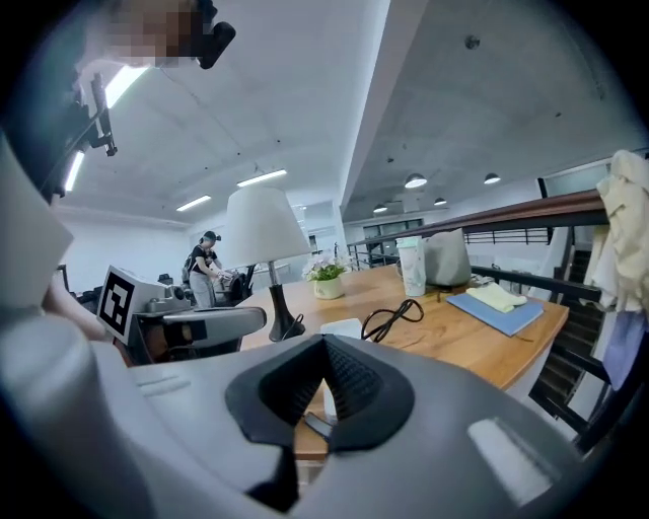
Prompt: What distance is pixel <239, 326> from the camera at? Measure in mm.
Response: Approximately 137 mm.

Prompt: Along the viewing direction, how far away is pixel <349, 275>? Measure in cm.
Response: Depth: 96.0 cm.

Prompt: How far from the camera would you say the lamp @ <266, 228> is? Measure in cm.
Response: The lamp @ <266, 228> sits about 28.0 cm away.

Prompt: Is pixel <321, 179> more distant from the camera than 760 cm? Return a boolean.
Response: false

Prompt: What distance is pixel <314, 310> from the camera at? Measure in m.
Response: That's 0.504 m.

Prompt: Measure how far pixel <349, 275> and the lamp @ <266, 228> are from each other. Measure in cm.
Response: Estimated: 74.9 cm.

